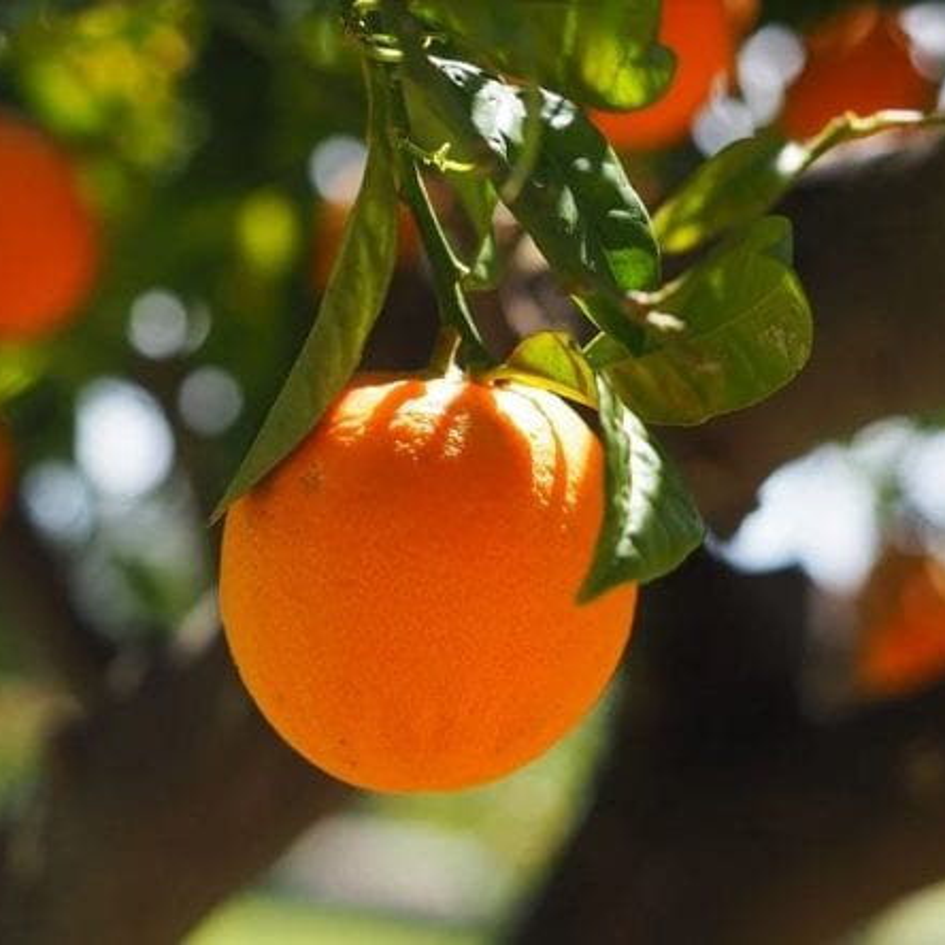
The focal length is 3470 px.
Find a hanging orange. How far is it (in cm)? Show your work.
Pixel: (424, 584)
Endpoints: (343, 780), (509, 388)
Size in pixels = √((509 - 343)² + (780 - 388)²) = 426 px
True size ≈ 8.2 cm
Depth = focal length × true size / size in pixels = 3470 × 8.2 / 426 = 66.8 cm
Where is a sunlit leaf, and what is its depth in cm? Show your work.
Pixel: (333, 318)
Endpoints: (213, 518), (375, 84)
Size in pixels = √((375 - 213)² + (518 - 84)²) = 463 px
True size ≈ 8.9 cm
Depth = focal length × true size / size in pixels = 3470 × 8.9 / 463 = 66.7 cm
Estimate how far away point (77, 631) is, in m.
1.308
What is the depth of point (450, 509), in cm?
66.6
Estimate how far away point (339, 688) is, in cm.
67.0
